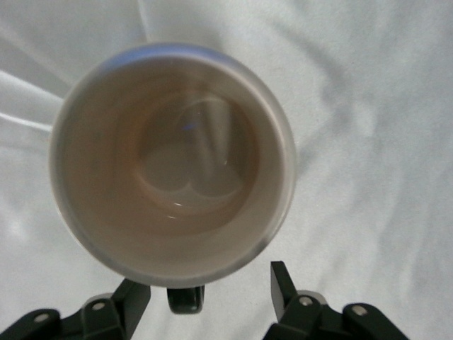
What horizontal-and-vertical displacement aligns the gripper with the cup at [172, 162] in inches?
1.0 left and 2.5 up
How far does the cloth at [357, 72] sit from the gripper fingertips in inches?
6.4
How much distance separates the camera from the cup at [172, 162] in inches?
7.1
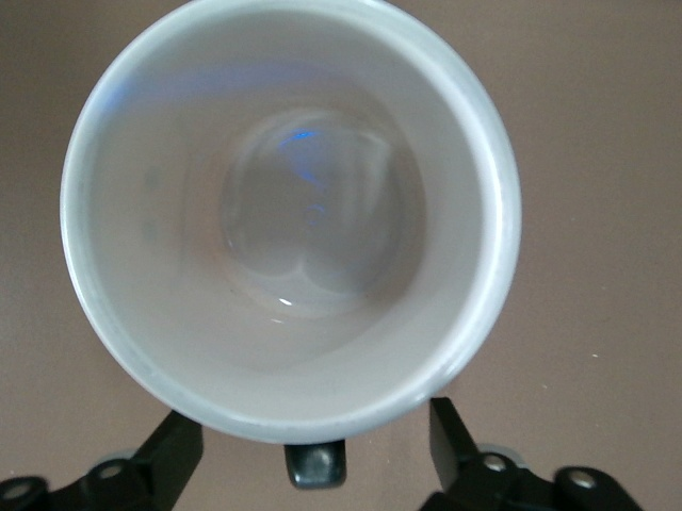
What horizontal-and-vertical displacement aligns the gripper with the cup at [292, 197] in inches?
0.4 left and 3.3 up
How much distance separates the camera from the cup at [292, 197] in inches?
6.6
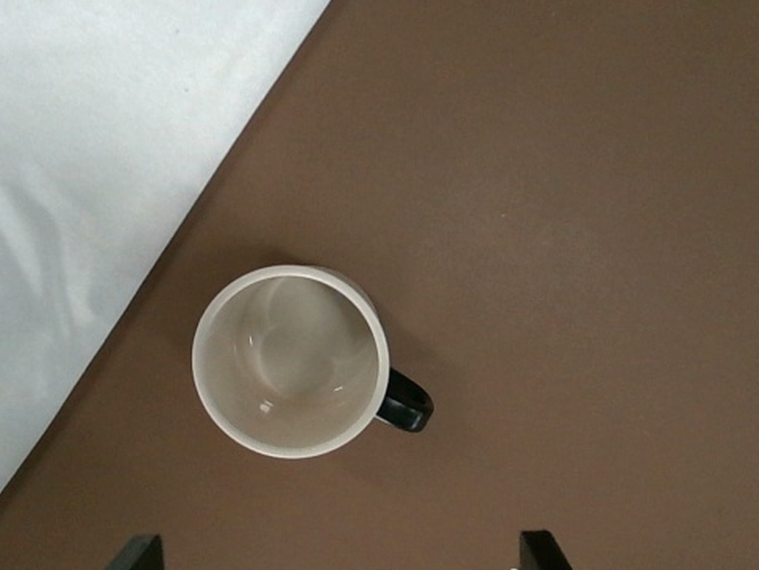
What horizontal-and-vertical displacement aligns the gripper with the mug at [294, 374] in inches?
1.7 left and 0.1 up
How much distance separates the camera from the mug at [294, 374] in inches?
14.8
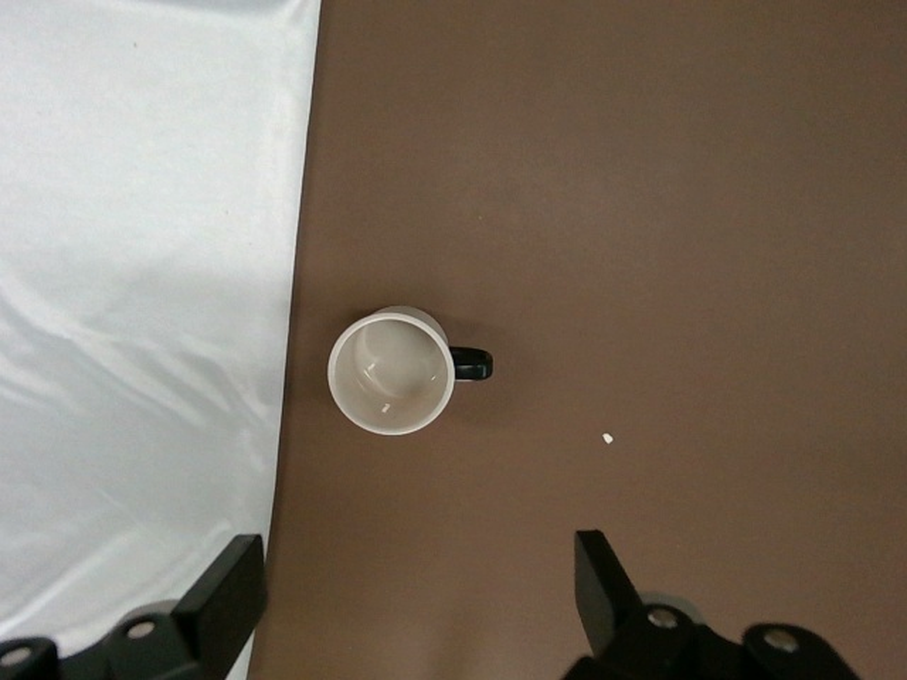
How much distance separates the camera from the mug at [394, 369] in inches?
19.5
